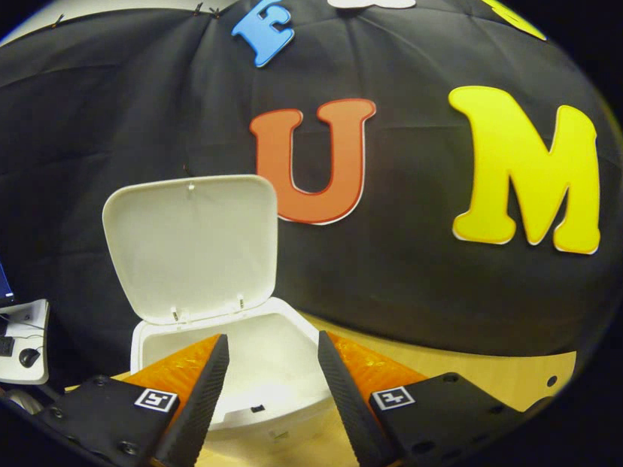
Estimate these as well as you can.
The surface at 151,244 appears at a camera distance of 21.1 centimetres.
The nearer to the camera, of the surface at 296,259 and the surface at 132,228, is the surface at 132,228.
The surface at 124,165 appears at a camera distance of 62.8 centimetres.
